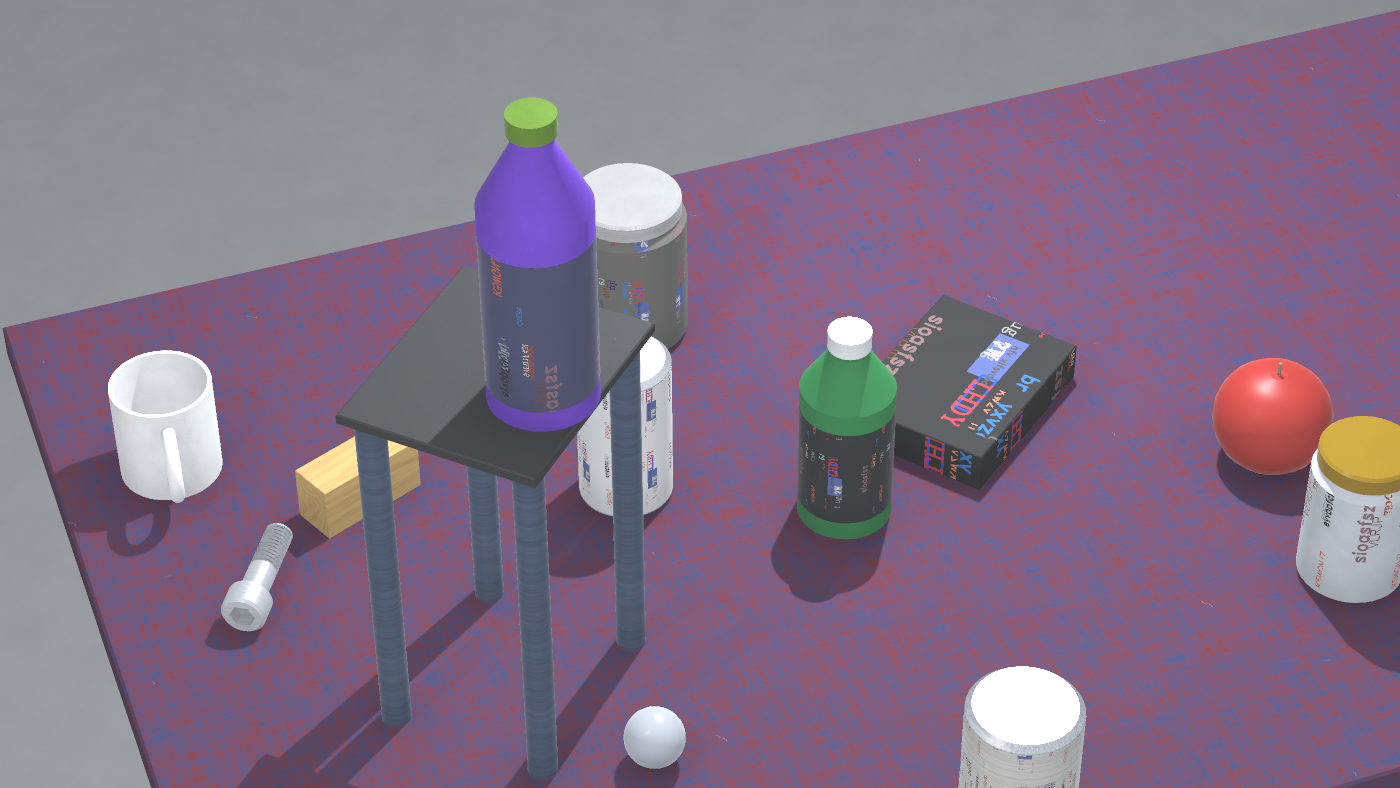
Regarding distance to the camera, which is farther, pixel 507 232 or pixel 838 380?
pixel 838 380

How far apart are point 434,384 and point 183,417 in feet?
1.115

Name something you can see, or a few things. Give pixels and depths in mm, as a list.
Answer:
- bottle (846, 436): 2202 mm
- jar (642, 246): 2339 mm

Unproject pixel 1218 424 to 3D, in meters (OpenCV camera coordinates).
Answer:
(0.363, 0.021, 2.291)

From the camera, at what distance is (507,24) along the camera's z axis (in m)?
4.013

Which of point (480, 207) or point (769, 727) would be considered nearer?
point (480, 207)

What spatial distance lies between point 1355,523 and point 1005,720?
325 millimetres

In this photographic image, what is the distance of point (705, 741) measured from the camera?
83.47 inches

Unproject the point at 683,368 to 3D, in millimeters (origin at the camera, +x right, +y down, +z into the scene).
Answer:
(-12, -19, 2403)

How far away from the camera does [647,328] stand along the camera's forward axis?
2016 millimetres

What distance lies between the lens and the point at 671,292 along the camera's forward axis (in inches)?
93.66

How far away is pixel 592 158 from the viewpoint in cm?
380.5

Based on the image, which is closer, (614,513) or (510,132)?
(510,132)

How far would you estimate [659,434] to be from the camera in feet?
7.347

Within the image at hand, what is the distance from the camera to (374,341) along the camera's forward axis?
7.963 feet

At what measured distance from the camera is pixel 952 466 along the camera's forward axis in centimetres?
230.2

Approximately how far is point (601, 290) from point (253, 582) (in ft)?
1.151

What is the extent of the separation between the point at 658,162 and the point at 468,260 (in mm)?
1316
